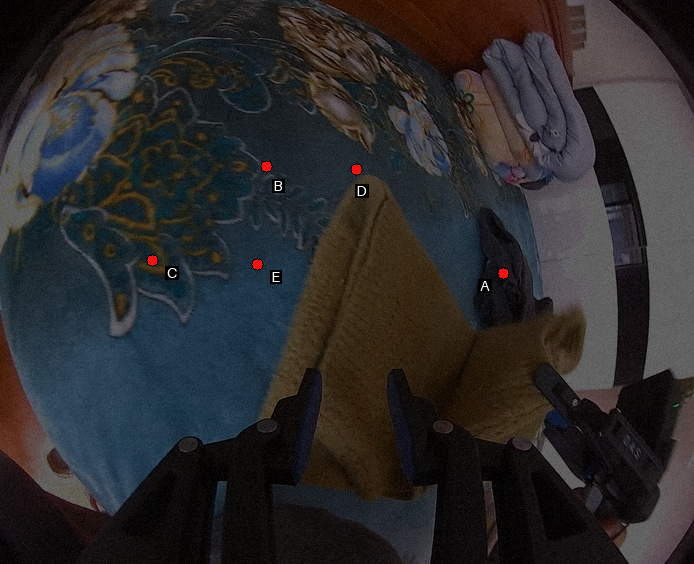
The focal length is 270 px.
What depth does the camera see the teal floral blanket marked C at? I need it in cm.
around 12.5cm
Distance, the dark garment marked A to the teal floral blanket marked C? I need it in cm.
around 51.1cm
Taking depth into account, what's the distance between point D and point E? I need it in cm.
around 16.6cm
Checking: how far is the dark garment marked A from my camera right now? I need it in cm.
around 43.8cm
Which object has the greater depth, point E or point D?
point D
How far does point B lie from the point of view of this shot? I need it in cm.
around 18.8cm
